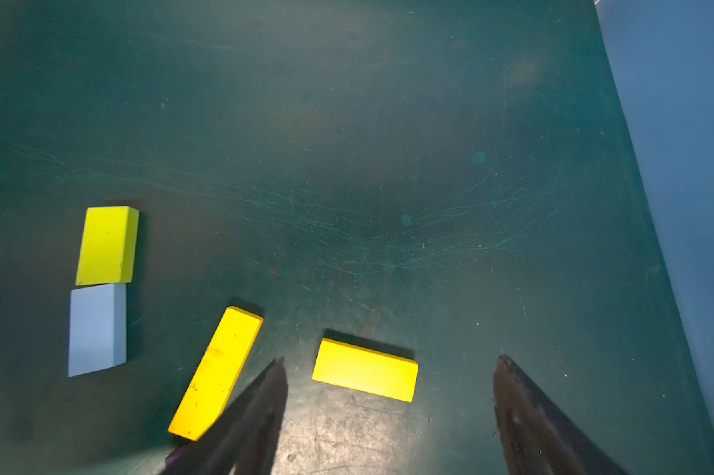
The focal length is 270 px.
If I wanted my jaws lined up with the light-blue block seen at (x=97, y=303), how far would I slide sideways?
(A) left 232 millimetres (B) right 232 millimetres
(A) left 232 millimetres

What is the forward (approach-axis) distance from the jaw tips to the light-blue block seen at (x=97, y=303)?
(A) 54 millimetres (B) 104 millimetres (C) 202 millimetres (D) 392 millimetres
(B) 104 millimetres

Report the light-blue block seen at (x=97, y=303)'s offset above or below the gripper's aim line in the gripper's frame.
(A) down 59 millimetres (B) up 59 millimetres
(A) down 59 millimetres

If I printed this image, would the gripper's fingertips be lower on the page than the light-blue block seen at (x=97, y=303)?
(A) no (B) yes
(B) yes

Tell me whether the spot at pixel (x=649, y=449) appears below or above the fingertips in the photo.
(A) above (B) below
(B) below

